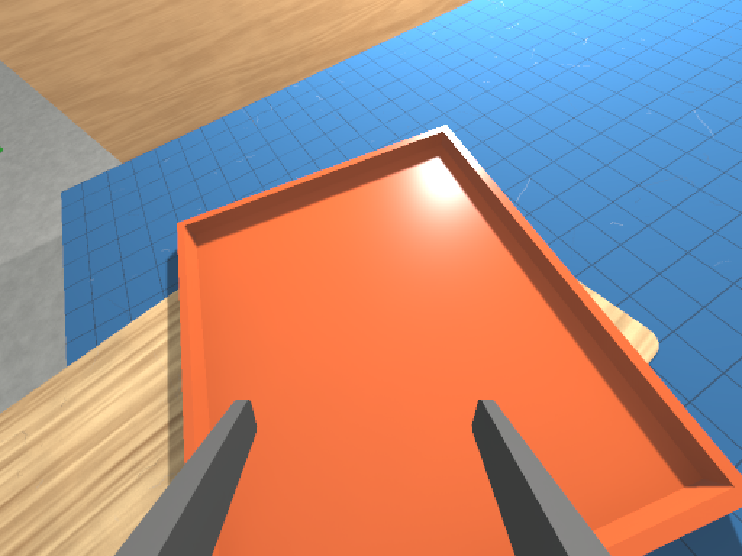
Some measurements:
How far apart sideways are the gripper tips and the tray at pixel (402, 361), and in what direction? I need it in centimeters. 2.1 cm to the right
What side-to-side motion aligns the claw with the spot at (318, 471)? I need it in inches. 1.0 in to the left
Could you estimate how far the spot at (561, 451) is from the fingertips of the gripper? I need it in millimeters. About 108 mm
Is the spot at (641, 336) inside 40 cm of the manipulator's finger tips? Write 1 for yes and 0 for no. 1
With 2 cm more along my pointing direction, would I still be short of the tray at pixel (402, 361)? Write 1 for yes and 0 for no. 1
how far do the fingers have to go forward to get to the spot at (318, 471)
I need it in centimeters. About 1.8 cm
